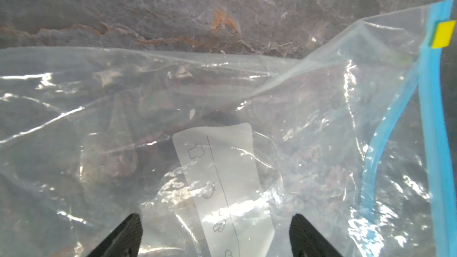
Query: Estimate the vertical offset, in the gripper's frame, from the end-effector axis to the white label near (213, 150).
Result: 1.2 cm up
